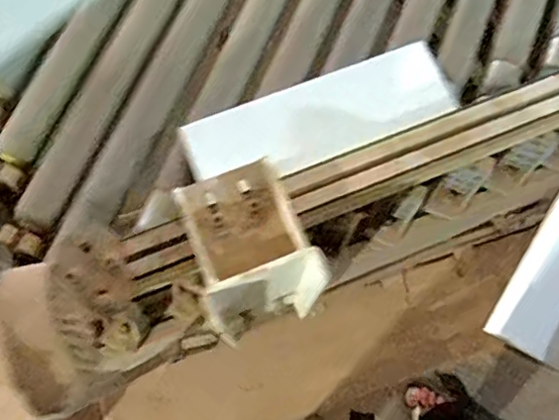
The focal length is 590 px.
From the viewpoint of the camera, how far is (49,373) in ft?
1.42

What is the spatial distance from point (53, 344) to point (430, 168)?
45.0 centimetres

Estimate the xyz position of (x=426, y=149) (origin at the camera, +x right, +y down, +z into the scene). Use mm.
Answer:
(163, -68, 656)

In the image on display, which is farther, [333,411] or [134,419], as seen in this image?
[333,411]

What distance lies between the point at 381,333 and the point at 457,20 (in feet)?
1.94

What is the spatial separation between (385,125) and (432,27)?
521 mm

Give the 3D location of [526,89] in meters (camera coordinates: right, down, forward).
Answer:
(0.272, -0.132, 0.649)

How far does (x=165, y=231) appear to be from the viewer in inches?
24.90

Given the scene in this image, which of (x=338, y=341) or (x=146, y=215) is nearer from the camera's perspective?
(x=146, y=215)

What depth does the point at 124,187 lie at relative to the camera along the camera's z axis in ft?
2.42

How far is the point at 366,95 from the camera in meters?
0.75

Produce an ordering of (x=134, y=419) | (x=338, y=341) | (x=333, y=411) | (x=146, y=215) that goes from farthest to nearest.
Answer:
(x=333, y=411) > (x=338, y=341) > (x=134, y=419) > (x=146, y=215)

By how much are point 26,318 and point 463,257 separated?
832 millimetres

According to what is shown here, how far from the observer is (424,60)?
754mm

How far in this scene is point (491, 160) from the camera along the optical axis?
29.22 inches

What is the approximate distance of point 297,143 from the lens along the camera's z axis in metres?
0.73

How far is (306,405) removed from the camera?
45.28 inches

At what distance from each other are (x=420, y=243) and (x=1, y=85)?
0.71 metres

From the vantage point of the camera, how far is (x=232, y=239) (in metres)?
0.62

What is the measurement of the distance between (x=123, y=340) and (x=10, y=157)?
270mm

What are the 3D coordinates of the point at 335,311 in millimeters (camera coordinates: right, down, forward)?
(104, 189, 1102)

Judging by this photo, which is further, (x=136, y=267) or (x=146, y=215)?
(x=146, y=215)

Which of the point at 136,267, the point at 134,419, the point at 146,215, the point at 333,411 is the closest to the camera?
the point at 136,267
